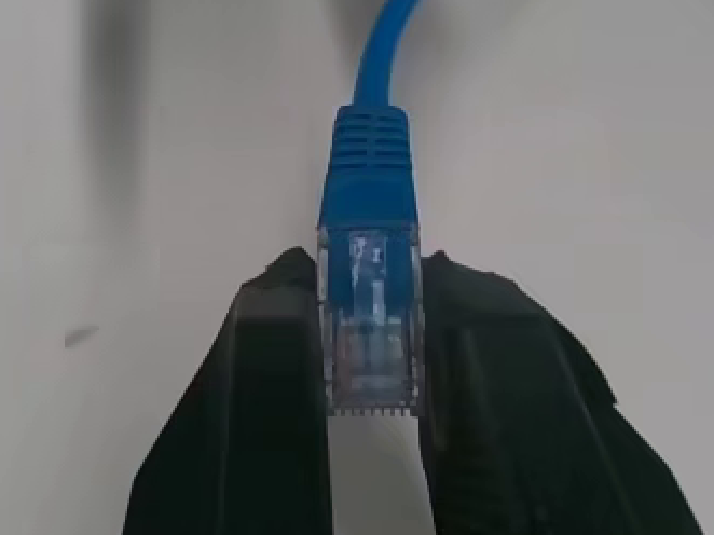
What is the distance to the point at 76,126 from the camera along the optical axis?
0.586ft

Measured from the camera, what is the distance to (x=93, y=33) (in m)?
0.19

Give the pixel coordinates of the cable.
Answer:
(367, 154)

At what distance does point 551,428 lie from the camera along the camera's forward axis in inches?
2.70

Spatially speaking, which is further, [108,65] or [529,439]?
[108,65]

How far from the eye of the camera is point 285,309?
0.08m

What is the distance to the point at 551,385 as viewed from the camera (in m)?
0.07

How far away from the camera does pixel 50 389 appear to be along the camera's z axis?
0.15 meters

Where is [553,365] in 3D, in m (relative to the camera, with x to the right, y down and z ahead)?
(0.017, 0.008, 0.074)

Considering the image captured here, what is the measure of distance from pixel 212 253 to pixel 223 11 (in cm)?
6.5

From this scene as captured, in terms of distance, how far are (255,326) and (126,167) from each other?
104 mm

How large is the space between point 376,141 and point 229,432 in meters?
0.04

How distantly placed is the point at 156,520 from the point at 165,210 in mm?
108

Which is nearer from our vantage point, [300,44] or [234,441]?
[234,441]

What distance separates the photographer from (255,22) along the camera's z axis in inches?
7.45

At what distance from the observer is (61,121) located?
180 millimetres

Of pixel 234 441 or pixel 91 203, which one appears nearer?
pixel 234 441

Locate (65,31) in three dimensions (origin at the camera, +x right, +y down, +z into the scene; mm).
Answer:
(-68, -56, 193)
